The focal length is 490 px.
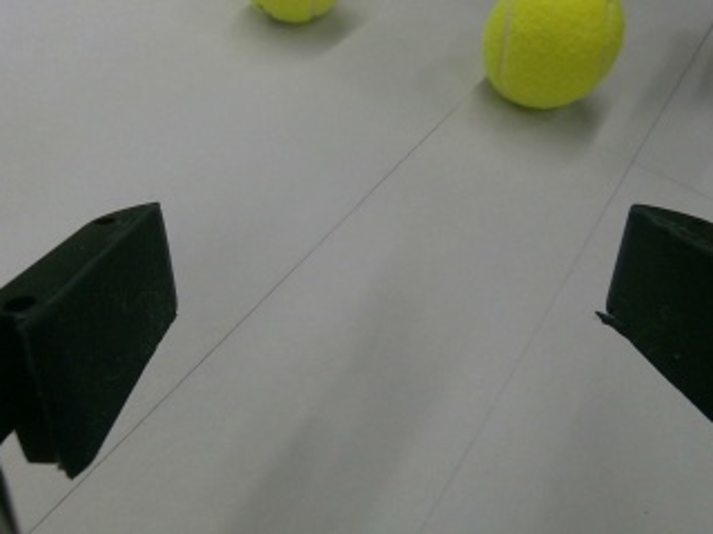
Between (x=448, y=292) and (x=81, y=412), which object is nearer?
(x=81, y=412)

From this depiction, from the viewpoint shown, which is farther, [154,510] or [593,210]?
[593,210]

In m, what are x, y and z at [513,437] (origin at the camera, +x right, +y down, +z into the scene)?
(0.053, 0.058, 0.163)

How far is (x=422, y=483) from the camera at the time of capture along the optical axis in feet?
0.503

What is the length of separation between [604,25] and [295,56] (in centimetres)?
16.2

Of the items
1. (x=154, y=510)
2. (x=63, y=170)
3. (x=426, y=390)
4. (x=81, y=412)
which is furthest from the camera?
(x=63, y=170)

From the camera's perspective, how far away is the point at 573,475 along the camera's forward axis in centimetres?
15.7

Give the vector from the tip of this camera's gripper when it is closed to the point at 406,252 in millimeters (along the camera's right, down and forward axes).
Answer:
(16, -2, 97)

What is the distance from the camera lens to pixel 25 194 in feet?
0.688

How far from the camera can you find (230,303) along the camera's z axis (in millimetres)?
186

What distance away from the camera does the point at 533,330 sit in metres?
0.187

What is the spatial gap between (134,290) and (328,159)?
0.167 m

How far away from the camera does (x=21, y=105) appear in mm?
242

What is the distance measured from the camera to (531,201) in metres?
0.227

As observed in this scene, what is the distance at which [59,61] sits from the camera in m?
0.264

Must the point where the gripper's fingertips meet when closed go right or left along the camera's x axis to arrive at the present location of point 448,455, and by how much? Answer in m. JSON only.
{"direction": "right", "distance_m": 0.025}

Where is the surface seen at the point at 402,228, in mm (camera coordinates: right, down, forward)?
(20, -17, 213)

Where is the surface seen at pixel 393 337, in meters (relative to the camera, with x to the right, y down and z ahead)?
(0.014, 0.026, 0.182)

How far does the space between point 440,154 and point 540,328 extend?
0.330ft

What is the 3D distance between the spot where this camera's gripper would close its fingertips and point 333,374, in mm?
79

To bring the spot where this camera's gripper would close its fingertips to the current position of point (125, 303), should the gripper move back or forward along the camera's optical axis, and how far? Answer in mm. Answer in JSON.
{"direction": "back", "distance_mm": 31}

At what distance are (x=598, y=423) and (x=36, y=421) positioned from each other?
6.60 inches

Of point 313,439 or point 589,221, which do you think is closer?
point 313,439

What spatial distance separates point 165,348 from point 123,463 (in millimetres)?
40

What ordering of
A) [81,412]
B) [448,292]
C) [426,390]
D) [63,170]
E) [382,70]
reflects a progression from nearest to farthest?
[81,412], [426,390], [448,292], [63,170], [382,70]

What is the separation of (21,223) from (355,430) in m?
0.162

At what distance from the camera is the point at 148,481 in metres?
0.149
